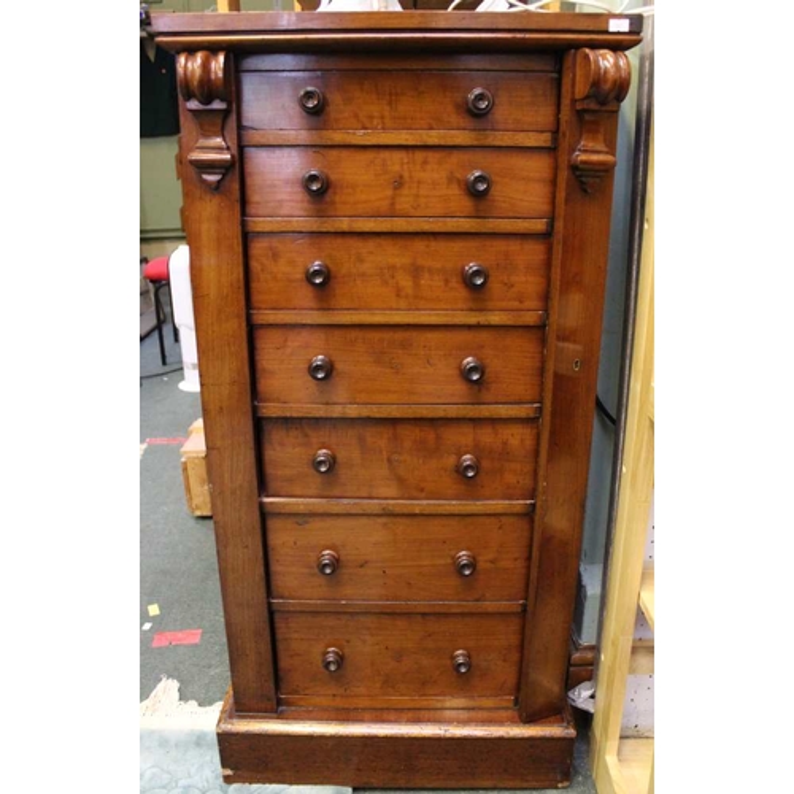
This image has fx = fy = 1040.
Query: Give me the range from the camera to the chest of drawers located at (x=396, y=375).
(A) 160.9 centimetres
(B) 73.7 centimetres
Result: (A) 160.9 centimetres
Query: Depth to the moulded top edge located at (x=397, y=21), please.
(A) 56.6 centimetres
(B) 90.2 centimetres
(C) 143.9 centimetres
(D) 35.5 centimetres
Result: (C) 143.9 centimetres
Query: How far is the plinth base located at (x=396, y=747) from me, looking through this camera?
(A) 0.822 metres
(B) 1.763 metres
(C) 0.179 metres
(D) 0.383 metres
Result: (B) 1.763 metres
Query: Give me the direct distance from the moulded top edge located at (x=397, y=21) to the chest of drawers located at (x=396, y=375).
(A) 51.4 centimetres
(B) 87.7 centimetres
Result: (A) 51.4 centimetres
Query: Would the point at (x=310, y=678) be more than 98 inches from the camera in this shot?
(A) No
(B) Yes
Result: (A) No
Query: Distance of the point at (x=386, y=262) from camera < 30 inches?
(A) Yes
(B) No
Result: (B) No
